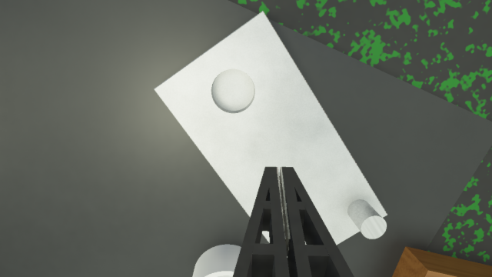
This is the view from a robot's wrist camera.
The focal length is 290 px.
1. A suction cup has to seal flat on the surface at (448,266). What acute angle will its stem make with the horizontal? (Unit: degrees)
0°
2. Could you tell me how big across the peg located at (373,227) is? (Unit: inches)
0.7 inches
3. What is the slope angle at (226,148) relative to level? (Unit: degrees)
0°
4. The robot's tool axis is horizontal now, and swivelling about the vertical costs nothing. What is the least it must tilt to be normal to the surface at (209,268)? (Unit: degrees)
0°
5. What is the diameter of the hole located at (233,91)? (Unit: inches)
1.2 inches
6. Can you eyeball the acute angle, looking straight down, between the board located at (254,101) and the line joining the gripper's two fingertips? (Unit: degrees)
55°
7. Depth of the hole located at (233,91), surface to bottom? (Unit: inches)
0.5 inches
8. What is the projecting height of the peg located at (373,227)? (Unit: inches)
1.0 inches
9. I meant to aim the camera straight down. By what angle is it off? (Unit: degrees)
14°
